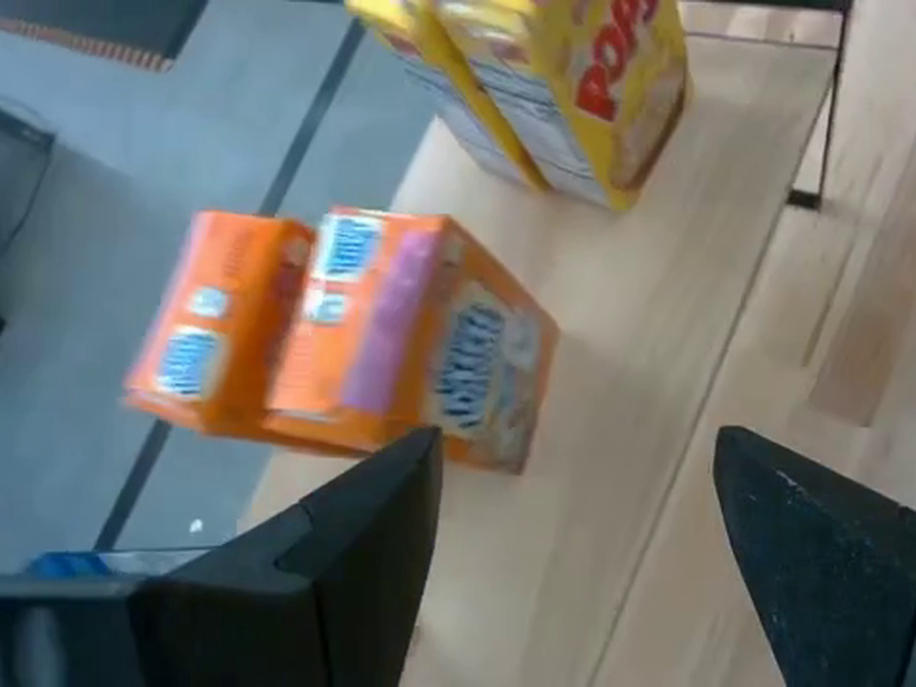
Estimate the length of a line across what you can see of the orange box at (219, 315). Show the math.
Actual size ≈ 7.0 cm
Edge pixels: (200, 429), (236, 215)
Size in the image = √((236 - 200)² + (429 - 215)²) = 217 px
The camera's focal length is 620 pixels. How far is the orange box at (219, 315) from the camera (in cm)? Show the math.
Depth = focal length × actual size / size in the image = 620 × 7.0 / 217 = 20.0 cm
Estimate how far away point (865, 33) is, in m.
0.427
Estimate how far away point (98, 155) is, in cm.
225.6
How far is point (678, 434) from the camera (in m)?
0.256
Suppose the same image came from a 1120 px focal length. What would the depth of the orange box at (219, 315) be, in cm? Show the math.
Depth = focal length × actual size / size in the image = 1120 × 7.0 / 217 = 36.1 cm
